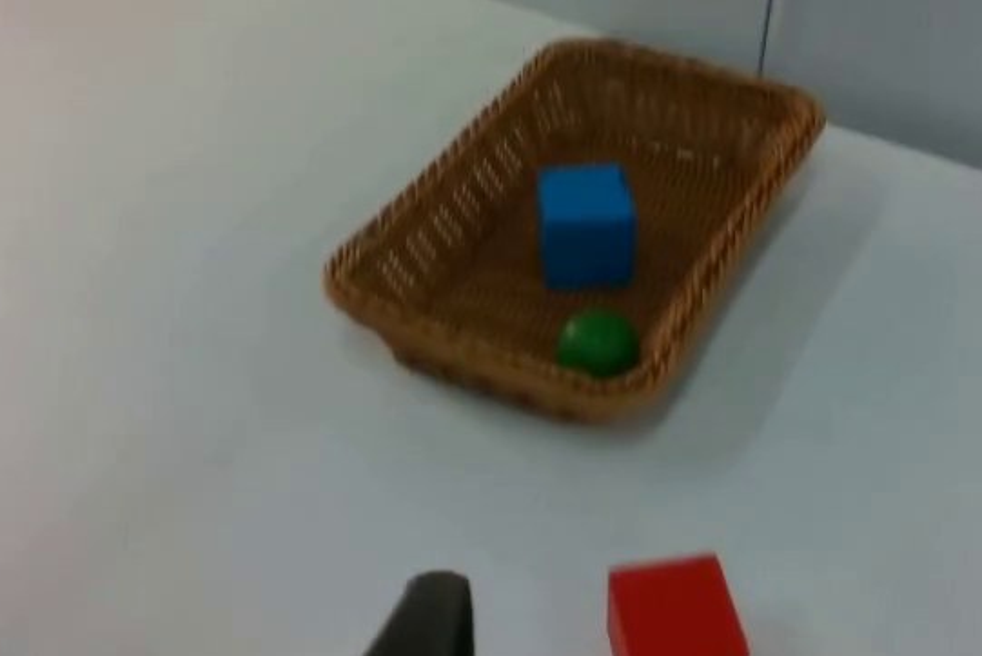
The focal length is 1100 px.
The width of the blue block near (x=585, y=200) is 5.1cm.
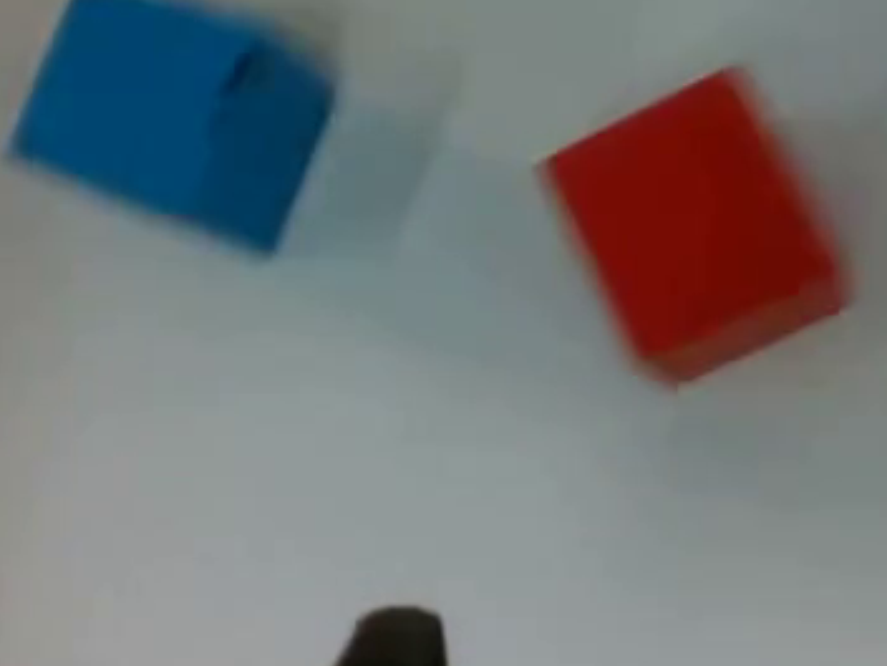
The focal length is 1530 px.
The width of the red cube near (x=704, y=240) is 4.5cm.
